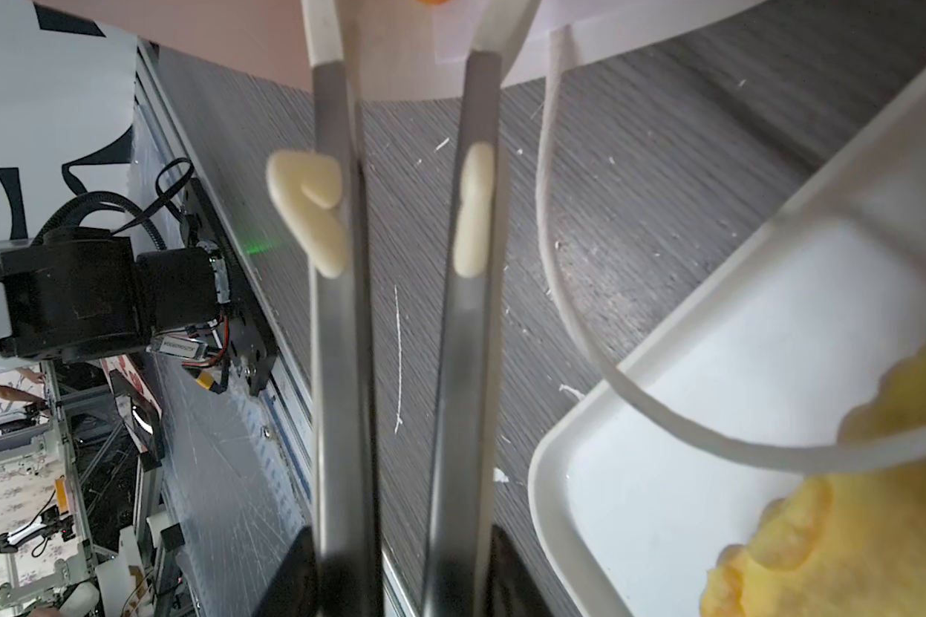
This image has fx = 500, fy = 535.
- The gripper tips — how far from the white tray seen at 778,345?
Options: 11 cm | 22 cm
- 11 cm
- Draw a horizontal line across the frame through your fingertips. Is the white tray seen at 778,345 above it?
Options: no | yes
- yes
